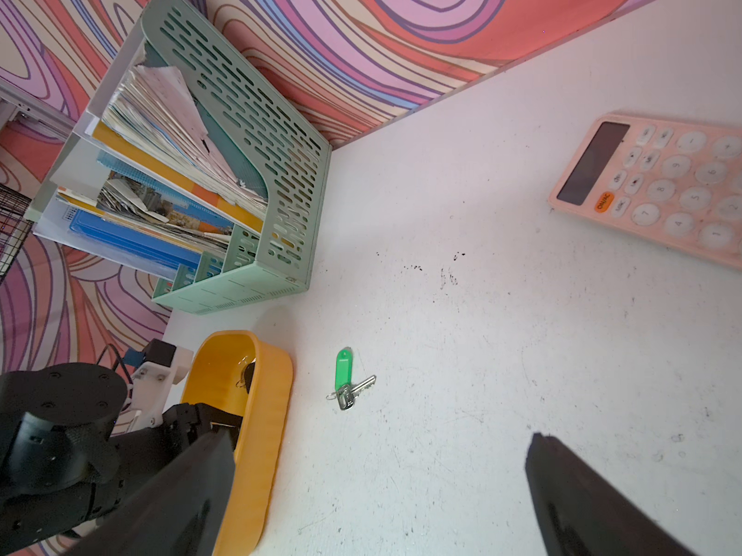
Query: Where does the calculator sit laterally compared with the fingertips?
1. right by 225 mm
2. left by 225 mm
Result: 1. right by 225 mm
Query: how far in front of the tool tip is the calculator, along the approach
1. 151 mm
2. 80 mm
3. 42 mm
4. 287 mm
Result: 1. 151 mm
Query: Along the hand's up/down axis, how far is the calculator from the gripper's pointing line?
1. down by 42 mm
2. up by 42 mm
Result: 2. up by 42 mm
